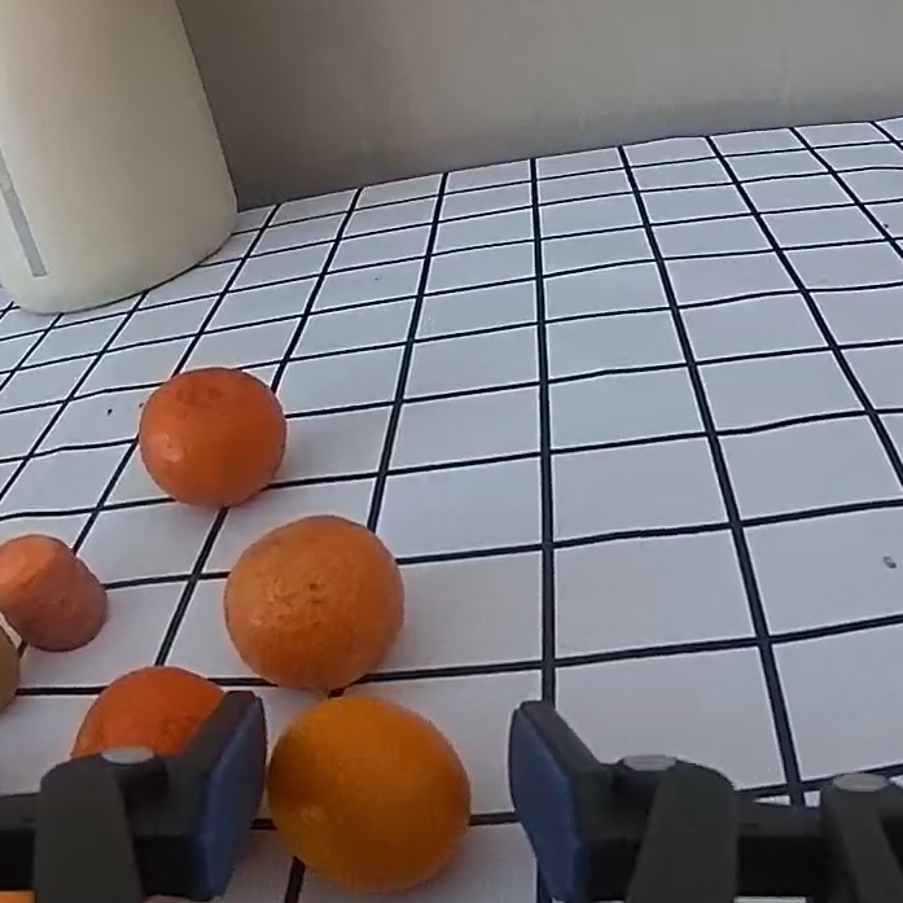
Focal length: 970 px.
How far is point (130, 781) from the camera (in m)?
0.094
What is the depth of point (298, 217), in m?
0.492
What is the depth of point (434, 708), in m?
0.202
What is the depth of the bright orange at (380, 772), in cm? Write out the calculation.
Actual size: about 3.2 cm
Opposite edges: (322, 875), (414, 714)
Size in pixels = sqrt((414 - 322)^2 + (875 - 714)^2) = 185 px
Distance = focal length * actual size / size in pixels = 970 * 3.2 / 185 = 16.8 cm
